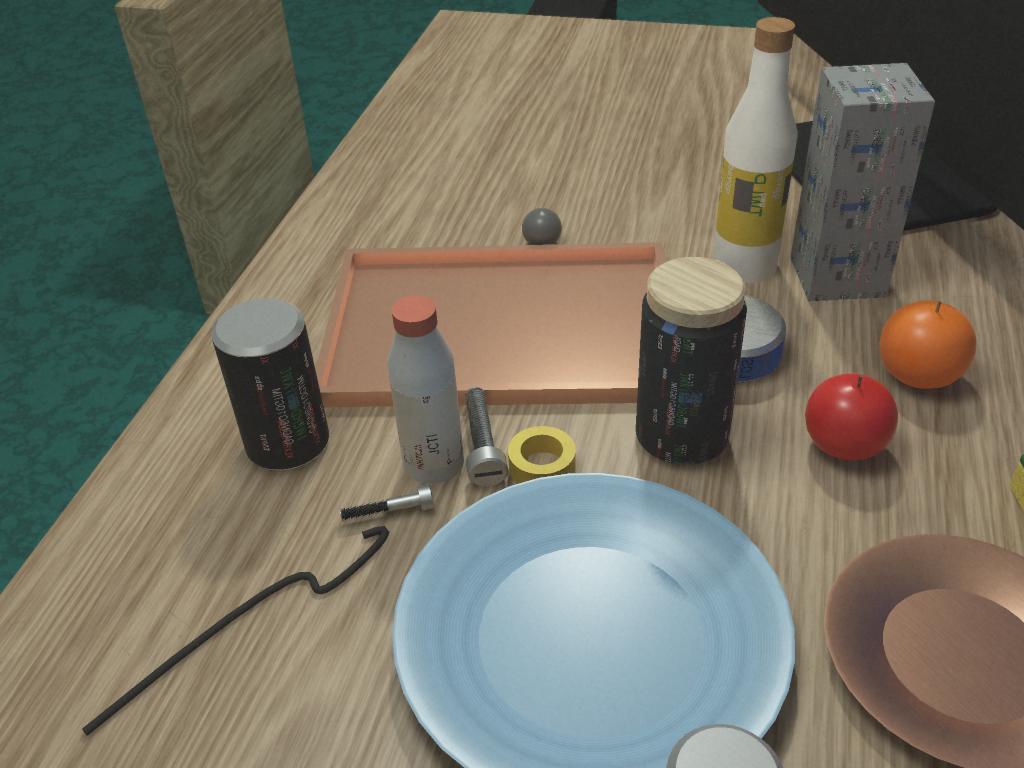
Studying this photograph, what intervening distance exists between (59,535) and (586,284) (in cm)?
49.1

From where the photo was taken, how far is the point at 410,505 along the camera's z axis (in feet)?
2.46

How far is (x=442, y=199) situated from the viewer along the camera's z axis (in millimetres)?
1085

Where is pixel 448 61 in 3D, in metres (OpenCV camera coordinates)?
(-0.082, -0.418, 1.340)

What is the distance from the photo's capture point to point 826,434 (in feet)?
2.47

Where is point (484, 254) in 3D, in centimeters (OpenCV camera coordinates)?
(-2.6, -12.3, 98.4)

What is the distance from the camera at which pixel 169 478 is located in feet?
2.61

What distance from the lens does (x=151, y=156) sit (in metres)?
3.15

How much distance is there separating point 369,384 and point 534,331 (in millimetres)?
153

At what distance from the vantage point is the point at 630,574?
0.70 meters

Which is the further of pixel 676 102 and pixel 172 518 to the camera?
pixel 676 102

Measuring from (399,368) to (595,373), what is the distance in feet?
0.69

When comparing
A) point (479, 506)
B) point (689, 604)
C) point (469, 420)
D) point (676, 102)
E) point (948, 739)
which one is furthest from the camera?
point (676, 102)

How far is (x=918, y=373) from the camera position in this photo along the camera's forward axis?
2.638ft

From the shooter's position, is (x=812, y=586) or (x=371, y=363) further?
(x=371, y=363)

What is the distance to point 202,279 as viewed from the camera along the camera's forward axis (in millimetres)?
2455

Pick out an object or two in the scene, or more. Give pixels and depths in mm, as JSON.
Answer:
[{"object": "monitor", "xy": [960, 80], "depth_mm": 915}, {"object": "bolt", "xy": [394, 504], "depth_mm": 749}]

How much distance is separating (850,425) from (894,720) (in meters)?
0.22
